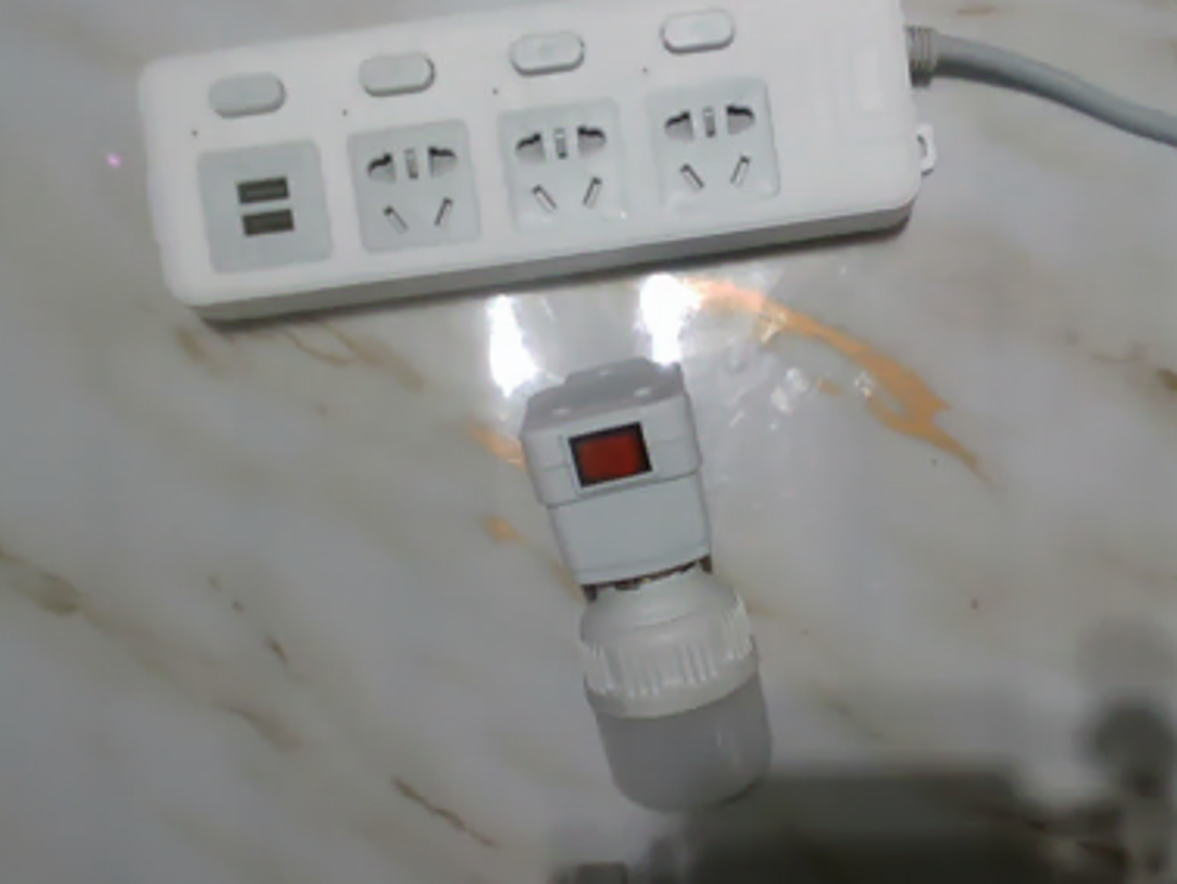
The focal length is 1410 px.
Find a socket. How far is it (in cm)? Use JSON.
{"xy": [413, 160], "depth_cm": 39.0}
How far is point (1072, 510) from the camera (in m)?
0.426
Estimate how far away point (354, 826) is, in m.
0.426
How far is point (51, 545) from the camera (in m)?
0.425
